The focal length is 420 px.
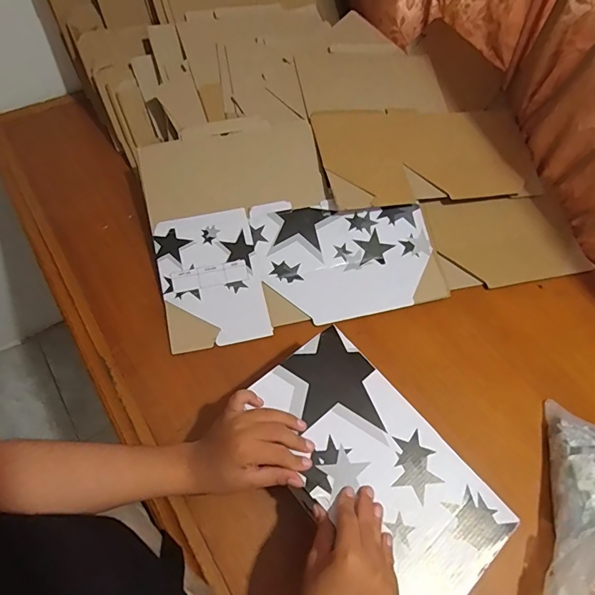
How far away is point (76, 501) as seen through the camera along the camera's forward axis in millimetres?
350

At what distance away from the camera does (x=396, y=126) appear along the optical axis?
2.325 feet

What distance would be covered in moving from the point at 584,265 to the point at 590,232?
0.197ft

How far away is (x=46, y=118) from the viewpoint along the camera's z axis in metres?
0.811

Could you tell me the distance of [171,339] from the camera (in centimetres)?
58.9

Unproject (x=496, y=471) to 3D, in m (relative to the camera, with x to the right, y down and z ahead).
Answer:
(0.253, 0.222, 0.538)

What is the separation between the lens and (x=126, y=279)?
2.115 ft

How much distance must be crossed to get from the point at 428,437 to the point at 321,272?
287 mm

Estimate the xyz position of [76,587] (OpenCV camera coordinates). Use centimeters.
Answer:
(-19.8, 26.0, 37.8)

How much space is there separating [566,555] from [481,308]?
331 mm

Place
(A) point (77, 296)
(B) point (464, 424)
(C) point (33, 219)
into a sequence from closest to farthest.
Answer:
(B) point (464, 424), (A) point (77, 296), (C) point (33, 219)

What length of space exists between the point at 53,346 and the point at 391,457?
126.6 cm

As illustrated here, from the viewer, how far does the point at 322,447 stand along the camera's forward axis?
44.5cm

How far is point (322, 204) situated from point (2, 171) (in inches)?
24.08

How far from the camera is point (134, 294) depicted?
62.8 cm

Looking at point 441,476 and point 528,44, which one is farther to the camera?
point 528,44

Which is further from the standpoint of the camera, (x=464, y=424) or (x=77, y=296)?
(x=77, y=296)

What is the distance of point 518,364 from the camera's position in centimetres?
62.1

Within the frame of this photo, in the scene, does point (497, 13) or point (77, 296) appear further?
point (497, 13)

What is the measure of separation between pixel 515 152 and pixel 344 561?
2.436 ft

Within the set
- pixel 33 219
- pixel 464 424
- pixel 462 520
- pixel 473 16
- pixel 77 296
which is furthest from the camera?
pixel 473 16

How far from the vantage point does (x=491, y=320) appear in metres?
0.652

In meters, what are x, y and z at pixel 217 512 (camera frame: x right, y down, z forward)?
(-0.093, 0.250, 0.492)
